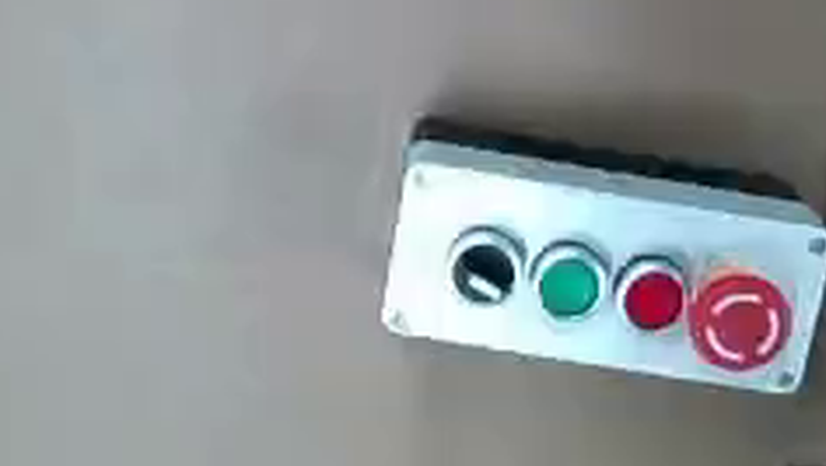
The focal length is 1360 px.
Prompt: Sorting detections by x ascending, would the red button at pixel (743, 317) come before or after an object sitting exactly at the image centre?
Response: after

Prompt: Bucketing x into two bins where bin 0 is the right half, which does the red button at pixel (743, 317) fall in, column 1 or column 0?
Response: column 0

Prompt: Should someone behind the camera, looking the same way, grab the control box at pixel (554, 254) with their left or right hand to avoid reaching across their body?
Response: right

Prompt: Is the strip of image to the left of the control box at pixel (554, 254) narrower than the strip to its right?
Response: no

